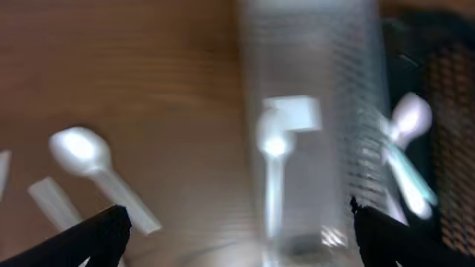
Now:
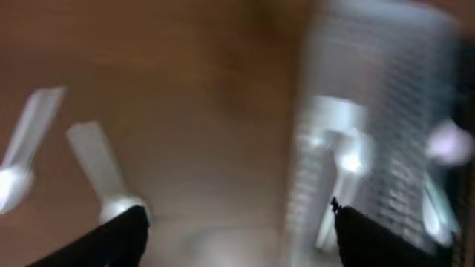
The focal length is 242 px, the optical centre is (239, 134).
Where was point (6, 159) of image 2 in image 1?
out of view
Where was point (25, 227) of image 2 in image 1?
out of view
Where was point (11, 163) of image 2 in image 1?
out of view
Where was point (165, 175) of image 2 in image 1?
hidden
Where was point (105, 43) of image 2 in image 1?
[16, 110]
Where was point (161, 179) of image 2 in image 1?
hidden
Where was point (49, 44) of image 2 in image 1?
out of view
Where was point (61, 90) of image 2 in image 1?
out of view
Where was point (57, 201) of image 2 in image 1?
out of view
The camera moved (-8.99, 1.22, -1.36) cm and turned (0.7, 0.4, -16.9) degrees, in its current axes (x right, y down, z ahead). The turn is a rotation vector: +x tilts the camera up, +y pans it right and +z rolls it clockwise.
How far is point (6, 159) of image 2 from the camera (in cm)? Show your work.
Match in image 1: out of view, so can't triangulate
Depth ≈ 30.5 cm
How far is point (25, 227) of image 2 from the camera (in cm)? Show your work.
Match in image 1: out of view, so can't triangulate
Depth ≈ 30.4 cm
